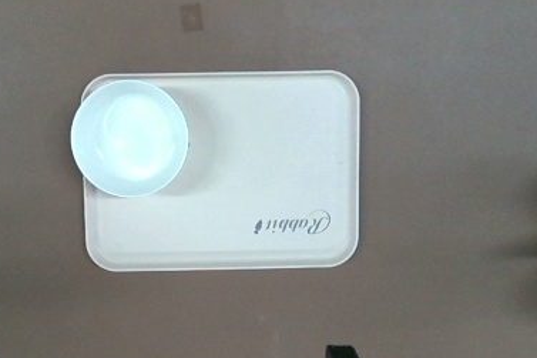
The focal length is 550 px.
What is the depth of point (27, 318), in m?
0.630
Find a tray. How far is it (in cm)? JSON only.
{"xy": [281, 171], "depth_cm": 61.9}
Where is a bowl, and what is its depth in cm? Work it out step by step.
Pixel: (128, 137)
Edges: (101, 87), (158, 190)
Size in the image = √((158 - 101)² + (190 - 87)²) = 118 px
Physical size ≈ 12.2 cm
Depth = focal length · physical size / size in the image = 550 · 12.2 / 118 = 56.9 cm
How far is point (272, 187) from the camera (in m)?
0.620
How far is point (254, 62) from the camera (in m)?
0.610
